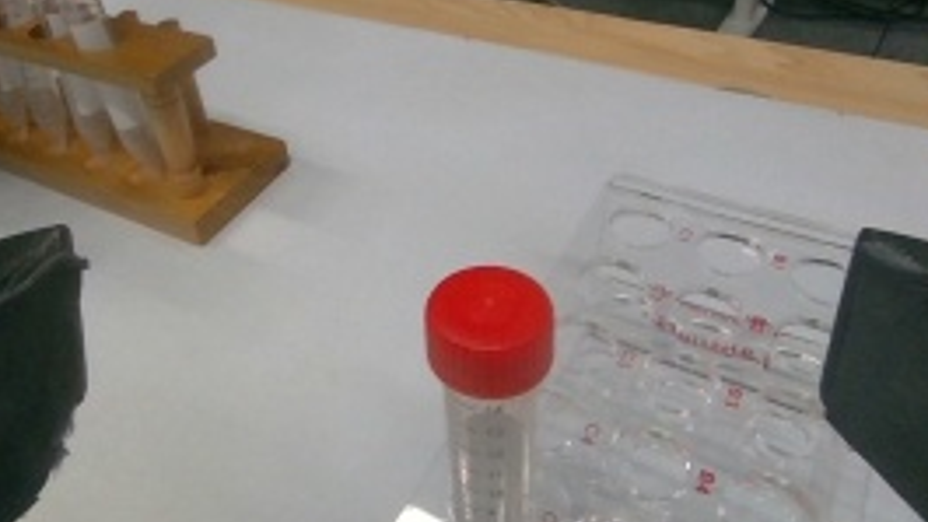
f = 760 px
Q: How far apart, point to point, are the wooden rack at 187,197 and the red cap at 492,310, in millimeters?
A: 241 millimeters.
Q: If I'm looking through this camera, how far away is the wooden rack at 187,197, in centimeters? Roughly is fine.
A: 34 centimeters.
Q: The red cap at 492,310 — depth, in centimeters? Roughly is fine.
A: 12 centimeters.
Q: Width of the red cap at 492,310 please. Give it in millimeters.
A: 19 millimeters.
